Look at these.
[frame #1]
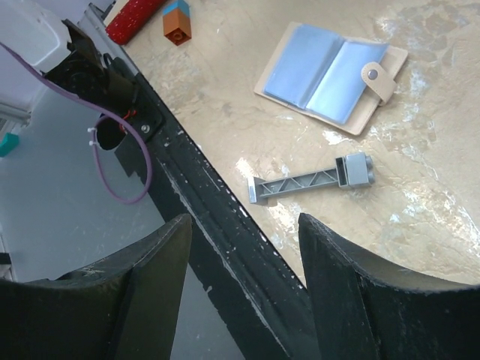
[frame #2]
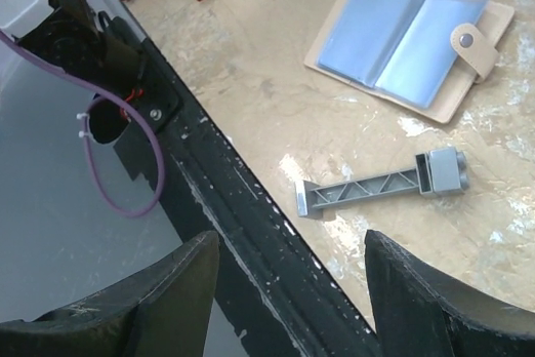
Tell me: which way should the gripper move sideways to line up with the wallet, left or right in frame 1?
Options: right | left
right
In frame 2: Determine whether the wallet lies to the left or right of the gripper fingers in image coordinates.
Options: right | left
right
